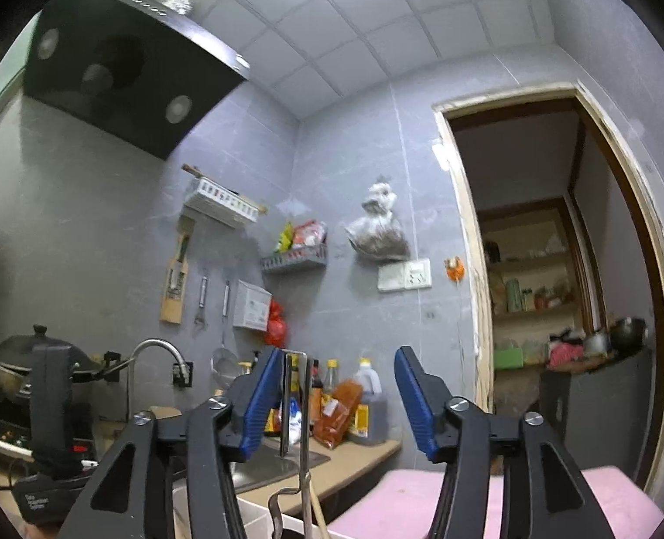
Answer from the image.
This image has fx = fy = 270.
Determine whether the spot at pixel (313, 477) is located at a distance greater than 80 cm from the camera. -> no
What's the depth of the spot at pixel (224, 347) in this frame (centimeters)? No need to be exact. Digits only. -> 83
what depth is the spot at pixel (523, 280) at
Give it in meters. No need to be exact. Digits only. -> 1.65
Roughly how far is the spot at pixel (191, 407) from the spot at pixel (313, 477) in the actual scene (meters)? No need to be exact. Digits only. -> 0.49
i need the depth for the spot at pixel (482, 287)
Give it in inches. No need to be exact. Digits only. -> 27
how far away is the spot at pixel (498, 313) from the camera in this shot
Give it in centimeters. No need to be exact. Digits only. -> 166
